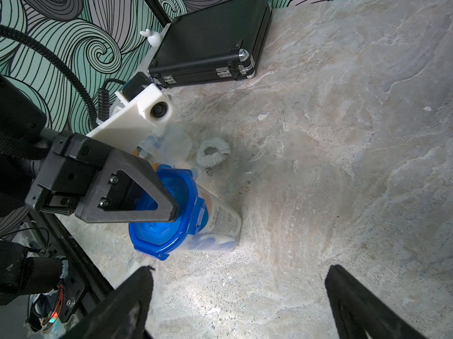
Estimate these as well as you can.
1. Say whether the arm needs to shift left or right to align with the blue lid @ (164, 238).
Pretty sure it's left.
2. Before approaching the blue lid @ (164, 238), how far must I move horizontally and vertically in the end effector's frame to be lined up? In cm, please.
The gripper should go 6.8 cm left and 4.9 cm down.
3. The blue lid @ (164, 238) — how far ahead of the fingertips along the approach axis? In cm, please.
7.1 cm or so.
